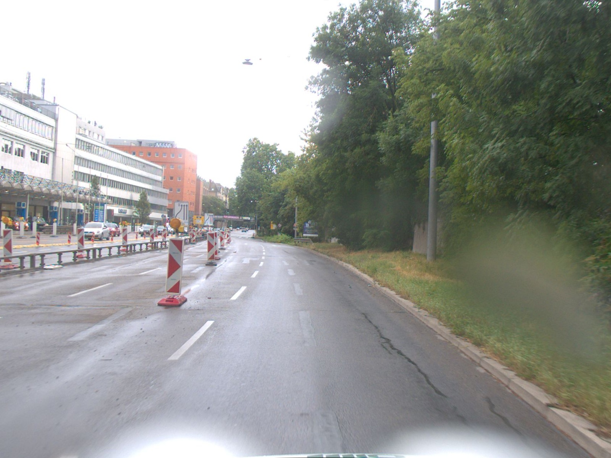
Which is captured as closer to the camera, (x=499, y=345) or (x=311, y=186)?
(x=499, y=345)

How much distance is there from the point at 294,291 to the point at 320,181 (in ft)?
86.8

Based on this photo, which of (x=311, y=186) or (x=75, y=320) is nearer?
(x=75, y=320)

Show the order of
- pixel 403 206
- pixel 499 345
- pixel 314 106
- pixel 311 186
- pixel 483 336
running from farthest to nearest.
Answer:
pixel 311 186, pixel 314 106, pixel 403 206, pixel 483 336, pixel 499 345

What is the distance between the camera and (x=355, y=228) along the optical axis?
36784 millimetres

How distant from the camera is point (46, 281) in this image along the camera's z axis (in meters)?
17.2

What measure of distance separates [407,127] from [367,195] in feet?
23.0

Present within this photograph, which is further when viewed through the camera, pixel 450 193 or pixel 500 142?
pixel 450 193

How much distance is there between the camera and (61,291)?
49.1 ft

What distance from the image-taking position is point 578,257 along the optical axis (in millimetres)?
10239

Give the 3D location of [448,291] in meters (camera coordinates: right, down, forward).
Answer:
(3.15, 1.30, 13.48)

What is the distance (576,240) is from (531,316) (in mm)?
1526

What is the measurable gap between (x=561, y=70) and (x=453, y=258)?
1195 cm

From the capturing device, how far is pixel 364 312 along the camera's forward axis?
11.9 m

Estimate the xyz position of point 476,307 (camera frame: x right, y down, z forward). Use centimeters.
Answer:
(294, 129, 1056)

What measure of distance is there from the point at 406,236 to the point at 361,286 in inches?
556

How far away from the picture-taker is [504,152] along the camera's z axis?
35.2 feet

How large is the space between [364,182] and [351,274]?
462 inches

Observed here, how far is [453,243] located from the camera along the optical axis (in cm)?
2307

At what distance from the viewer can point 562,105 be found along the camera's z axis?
10506 millimetres

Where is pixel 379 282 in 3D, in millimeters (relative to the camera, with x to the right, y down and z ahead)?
(2156, 1486, 18001)

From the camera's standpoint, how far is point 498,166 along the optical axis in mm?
10591

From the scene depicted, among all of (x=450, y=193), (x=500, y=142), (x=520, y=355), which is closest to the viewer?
(x=520, y=355)
